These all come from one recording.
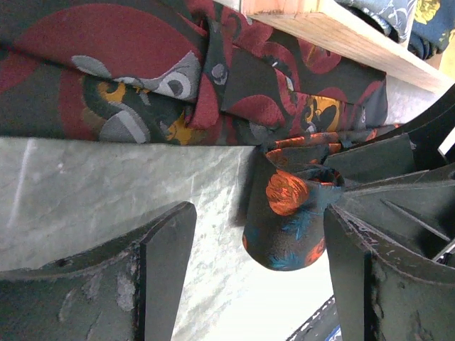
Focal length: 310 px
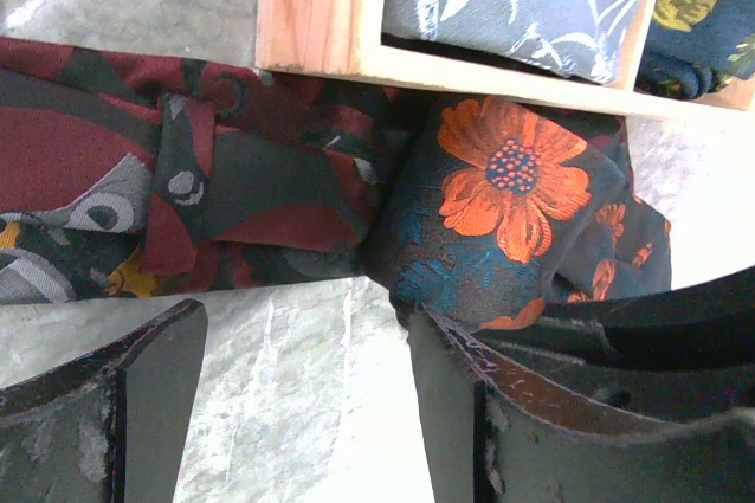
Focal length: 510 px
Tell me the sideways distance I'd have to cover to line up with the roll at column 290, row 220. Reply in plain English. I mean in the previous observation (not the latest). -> About 1.6 cm right.
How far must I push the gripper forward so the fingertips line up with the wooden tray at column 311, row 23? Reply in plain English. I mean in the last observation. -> 3.7 cm more.
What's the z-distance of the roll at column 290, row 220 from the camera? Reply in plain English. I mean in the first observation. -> Approximately 16.4 cm.
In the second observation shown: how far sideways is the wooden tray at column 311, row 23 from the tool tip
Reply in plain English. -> 0.2 cm right to line up with the wooden tray at column 311, row 23.
